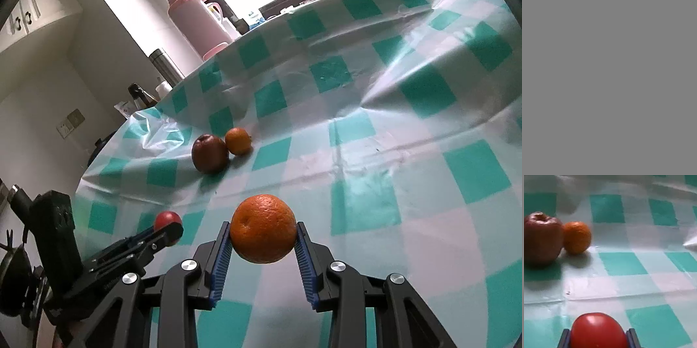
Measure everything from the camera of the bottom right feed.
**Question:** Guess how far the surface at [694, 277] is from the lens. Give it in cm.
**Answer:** 27.3 cm

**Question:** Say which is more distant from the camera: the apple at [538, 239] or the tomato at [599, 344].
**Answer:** The apple

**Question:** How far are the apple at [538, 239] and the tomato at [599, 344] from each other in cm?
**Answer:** 15.5 cm

